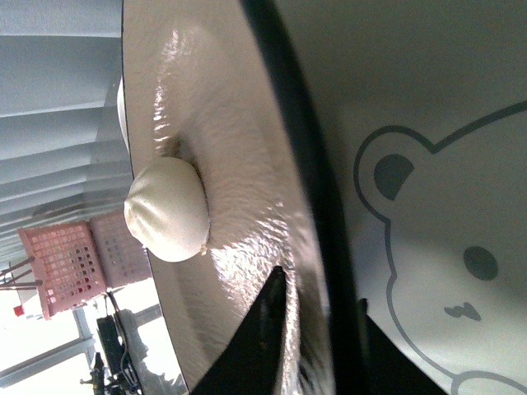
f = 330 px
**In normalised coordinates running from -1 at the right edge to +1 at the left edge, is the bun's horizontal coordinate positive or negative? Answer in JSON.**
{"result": "positive"}

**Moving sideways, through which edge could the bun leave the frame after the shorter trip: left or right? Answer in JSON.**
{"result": "left"}

